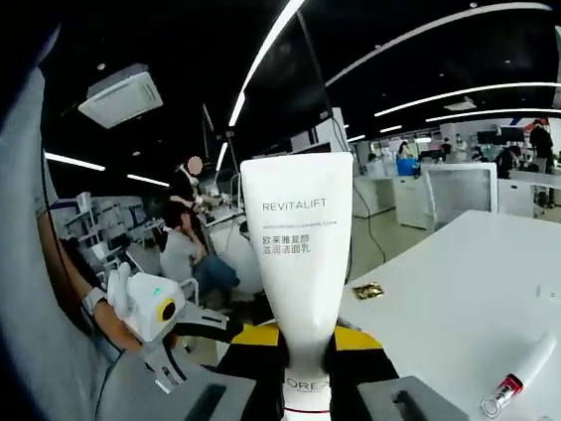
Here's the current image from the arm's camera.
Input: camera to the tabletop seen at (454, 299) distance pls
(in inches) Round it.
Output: 11
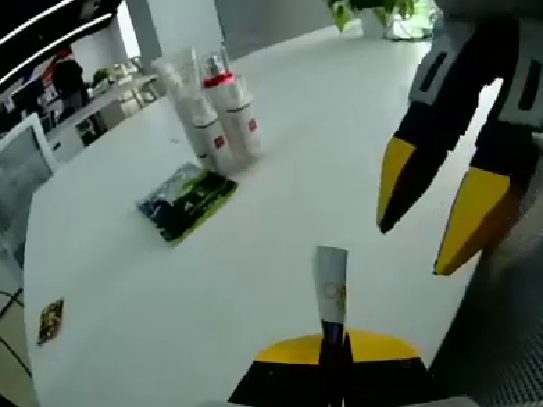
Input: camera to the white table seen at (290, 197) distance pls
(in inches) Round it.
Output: 13
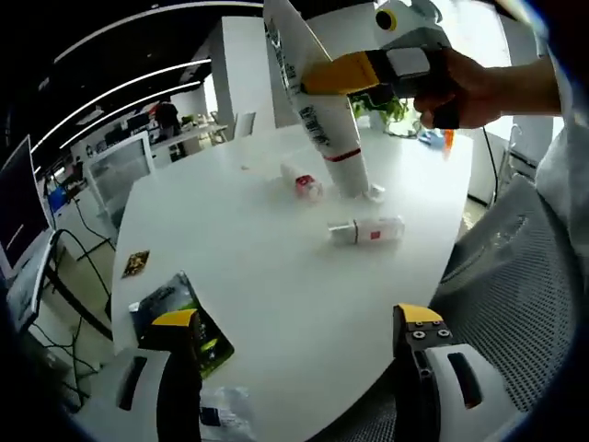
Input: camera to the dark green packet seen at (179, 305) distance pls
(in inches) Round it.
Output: 8
